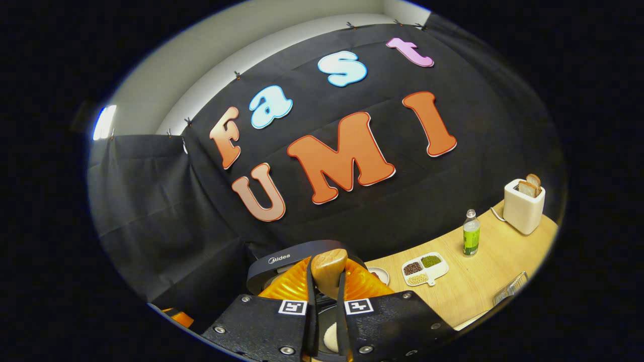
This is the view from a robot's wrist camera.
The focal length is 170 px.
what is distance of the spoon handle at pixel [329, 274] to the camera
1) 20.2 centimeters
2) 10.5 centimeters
2) 10.5 centimeters
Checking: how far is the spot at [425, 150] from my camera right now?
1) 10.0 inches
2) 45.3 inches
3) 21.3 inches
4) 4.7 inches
3) 21.3 inches
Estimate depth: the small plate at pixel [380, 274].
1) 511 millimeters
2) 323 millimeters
1) 511 millimeters
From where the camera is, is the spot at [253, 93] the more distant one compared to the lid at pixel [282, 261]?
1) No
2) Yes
2) Yes
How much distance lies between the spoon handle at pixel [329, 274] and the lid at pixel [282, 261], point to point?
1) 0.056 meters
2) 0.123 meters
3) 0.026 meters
2) 0.123 meters
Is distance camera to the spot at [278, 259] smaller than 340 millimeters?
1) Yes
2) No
1) Yes
